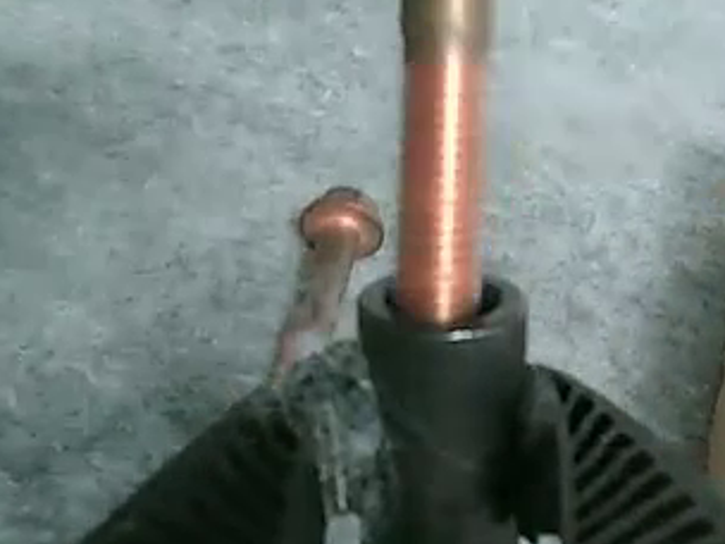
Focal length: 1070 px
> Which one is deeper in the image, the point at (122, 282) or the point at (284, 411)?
point at (122, 282)
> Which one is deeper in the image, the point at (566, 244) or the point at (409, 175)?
point at (566, 244)
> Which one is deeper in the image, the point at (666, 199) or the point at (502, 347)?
point at (666, 199)
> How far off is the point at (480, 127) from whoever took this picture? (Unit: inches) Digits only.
4.4
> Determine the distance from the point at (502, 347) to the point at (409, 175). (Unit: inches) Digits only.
0.8
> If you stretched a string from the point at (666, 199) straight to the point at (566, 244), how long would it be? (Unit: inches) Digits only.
1.9
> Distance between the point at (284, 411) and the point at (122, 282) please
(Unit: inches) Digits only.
6.1
